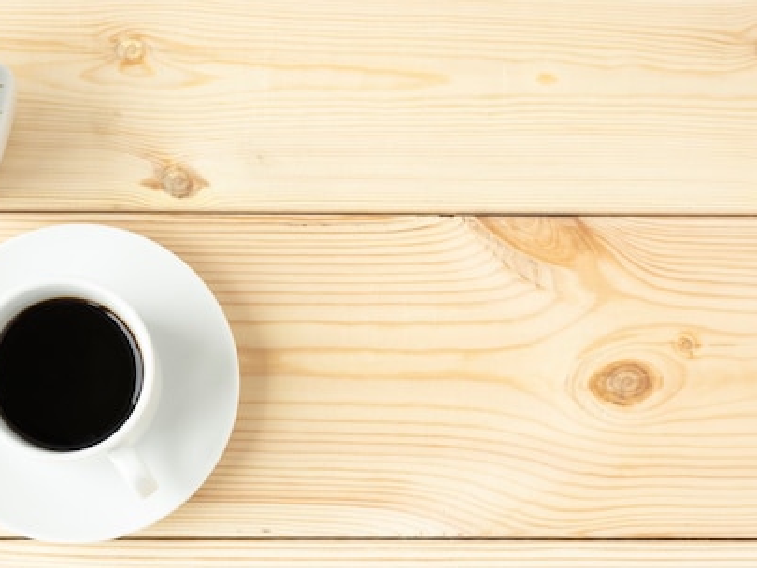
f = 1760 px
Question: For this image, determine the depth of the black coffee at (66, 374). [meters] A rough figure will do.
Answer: Depth: 0.77 m.

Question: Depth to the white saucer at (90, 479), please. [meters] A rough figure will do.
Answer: The white saucer at (90, 479) sits about 0.78 m away.

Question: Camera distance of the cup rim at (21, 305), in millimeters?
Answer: Roughly 754 mm.

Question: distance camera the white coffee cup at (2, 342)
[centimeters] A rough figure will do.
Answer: Approximately 75 cm.

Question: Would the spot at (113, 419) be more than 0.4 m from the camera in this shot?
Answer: Yes.

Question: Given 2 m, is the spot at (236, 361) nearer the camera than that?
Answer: Yes.

